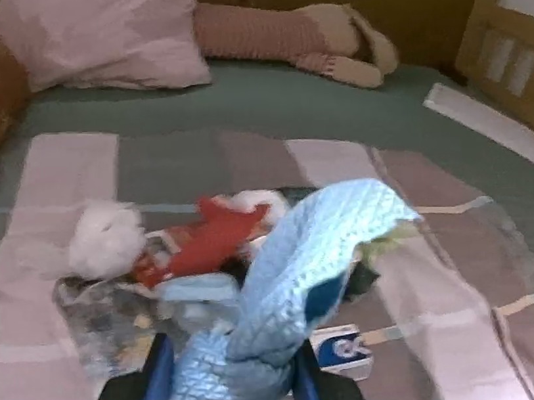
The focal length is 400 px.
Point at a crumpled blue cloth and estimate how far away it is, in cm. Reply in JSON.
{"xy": [278, 307], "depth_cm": 10.2}
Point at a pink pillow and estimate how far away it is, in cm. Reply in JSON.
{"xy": [101, 25], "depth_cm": 71.0}
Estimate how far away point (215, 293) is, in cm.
31.6
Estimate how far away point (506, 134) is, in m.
1.021
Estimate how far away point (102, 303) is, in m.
0.331
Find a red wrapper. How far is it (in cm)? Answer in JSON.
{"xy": [219, 242], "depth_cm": 33.4}
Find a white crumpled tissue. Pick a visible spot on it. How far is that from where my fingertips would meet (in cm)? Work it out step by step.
Where the fingertips would meet: pixel (229, 350), depth ≈ 13.1 cm
White crumpled tissue: pixel (104, 235), depth ≈ 33.9 cm
Ahead = object depth − fingertip depth = 33.9 − 13.1 = 20.8 cm
Right of the fingertips ≈ -10.8 cm
Down from the fingertips ≈ -4.3 cm
Total distance = √(ahead² + right² + down²) = √(20.8² + (-10.8)² + (-4.3)²) = 23.8 cm
